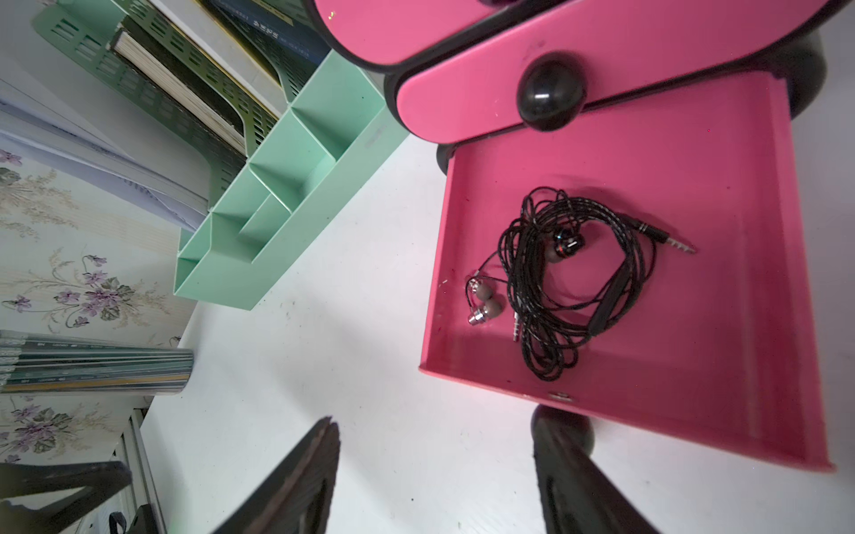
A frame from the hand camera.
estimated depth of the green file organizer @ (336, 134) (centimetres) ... 35.7
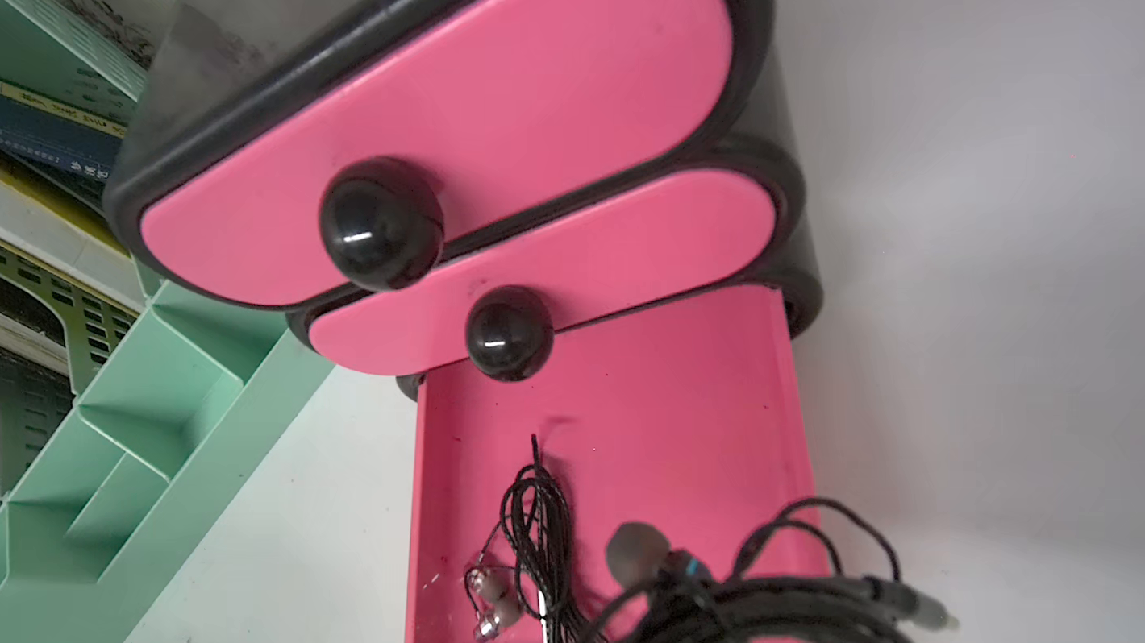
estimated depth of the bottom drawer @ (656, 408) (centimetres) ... 24.3
